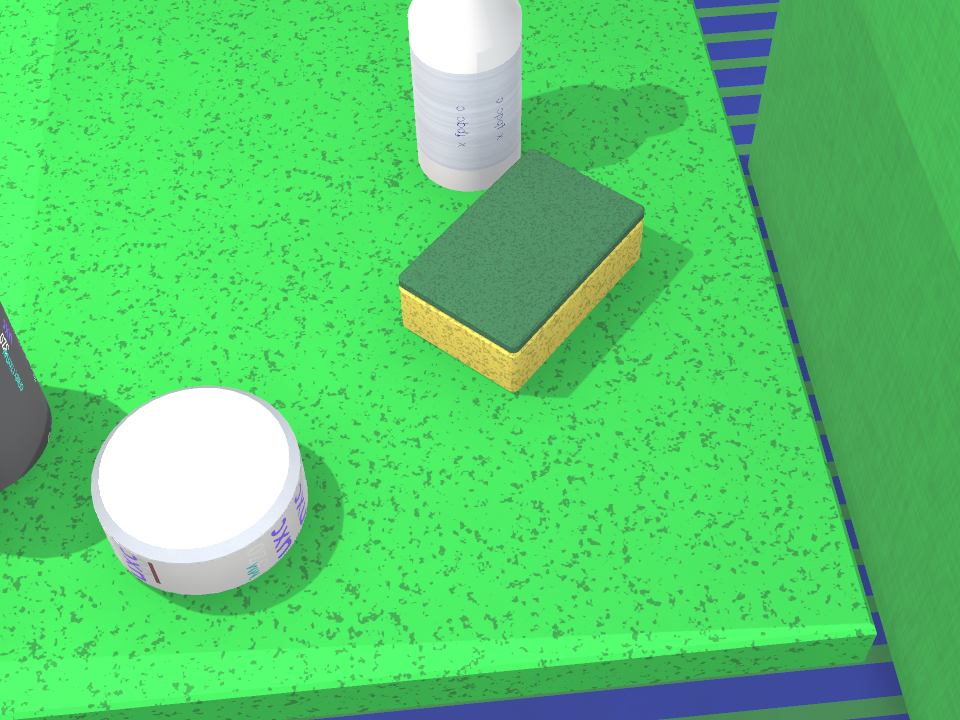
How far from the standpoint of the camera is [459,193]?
2.300ft

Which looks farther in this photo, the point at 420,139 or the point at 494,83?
the point at 420,139

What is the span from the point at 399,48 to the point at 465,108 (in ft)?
0.418

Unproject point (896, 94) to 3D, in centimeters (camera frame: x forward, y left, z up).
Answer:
(115.9, -34.5, 22.0)

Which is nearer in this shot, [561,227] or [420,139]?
[561,227]

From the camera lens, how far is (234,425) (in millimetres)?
578

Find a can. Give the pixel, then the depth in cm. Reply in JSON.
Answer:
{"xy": [200, 489], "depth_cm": 56.0}

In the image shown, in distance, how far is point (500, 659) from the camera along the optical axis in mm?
552

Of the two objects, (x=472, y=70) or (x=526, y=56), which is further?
(x=526, y=56)

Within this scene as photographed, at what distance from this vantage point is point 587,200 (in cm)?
64.8

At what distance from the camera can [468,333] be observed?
61.5 cm

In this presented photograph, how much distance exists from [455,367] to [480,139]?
4.57 inches

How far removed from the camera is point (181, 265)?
2.219 feet

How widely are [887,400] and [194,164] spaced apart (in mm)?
750

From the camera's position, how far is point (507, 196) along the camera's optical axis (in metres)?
0.650

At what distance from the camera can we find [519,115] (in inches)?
27.02

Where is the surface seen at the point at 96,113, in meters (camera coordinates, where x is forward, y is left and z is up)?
(0.740, 0.203, 0.130)

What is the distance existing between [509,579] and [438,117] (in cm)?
22.8
